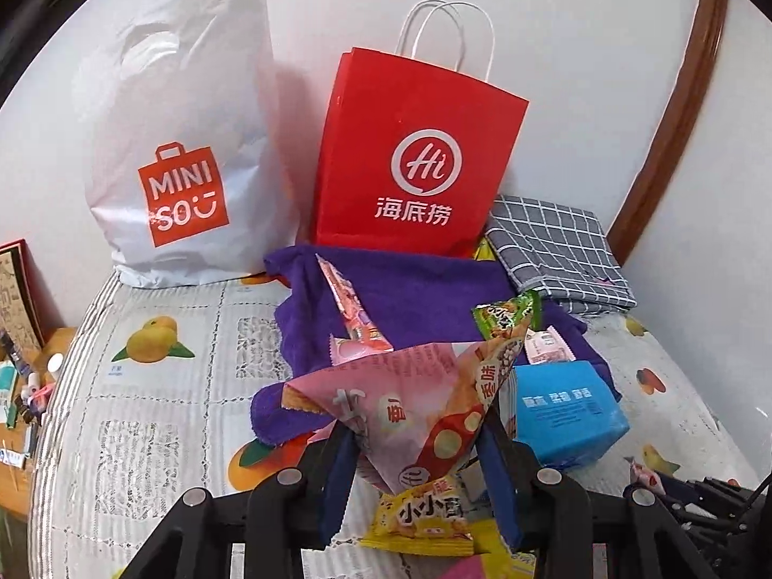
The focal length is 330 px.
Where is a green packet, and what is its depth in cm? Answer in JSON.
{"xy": [496, 319], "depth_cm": 37.4}
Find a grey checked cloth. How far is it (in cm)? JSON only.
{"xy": [552, 250], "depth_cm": 51.7}
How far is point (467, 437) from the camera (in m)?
0.10
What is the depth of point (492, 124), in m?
0.33
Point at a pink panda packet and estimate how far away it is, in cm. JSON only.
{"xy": [416, 406], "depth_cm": 9.7}
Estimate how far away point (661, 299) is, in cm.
61.4
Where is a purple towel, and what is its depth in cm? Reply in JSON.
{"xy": [419, 298], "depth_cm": 39.5}
